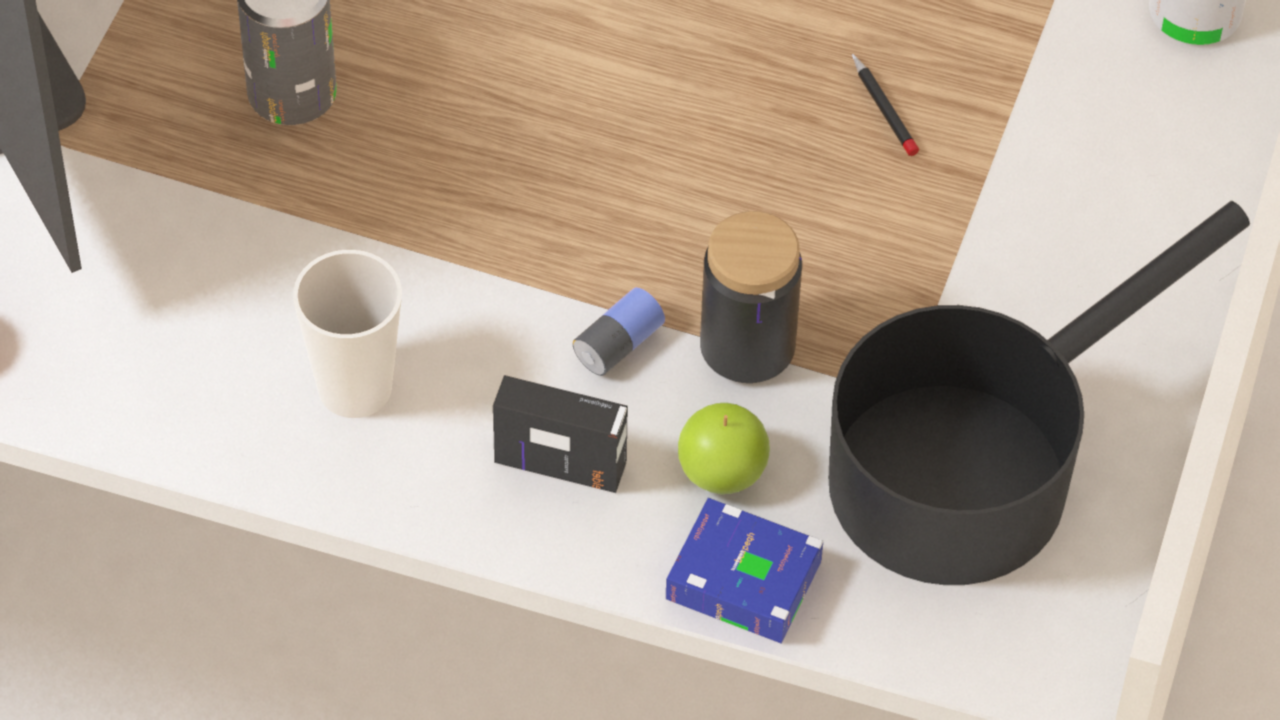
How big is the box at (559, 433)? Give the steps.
True size: about 9.3 cm
Endpoints: (493, 417), (626, 450)
Size in pixels = sqrt((626 - 493)^2 + (450 - 417)^2) = 137 px
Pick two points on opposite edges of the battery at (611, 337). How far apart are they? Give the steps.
True size: about 6.9 cm
Endpoints: (582, 363), (655, 300)
Size in pixels = sqrt((655 - 582)^2 + (363 - 300)^2) = 96 px
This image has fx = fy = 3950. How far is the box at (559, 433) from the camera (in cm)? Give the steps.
Depth = focal length * true size / size in pixels = 3950 * 9.3 / 137 = 268.1 cm
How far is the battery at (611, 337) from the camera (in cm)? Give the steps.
Depth = focal length * true size / size in pixels = 3950 * 6.9 / 96 = 283.9 cm
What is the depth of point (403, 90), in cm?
292.6
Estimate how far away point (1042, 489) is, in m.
2.623
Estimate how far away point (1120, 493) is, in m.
2.735
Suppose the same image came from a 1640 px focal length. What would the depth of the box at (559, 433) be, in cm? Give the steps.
Depth = focal length * true size / size in pixels = 1640 * 9.3 / 137 = 111.3 cm
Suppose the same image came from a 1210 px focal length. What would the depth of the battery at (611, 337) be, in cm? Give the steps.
Depth = focal length * true size / size in pixels = 1210 * 6.9 / 96 = 87.0 cm
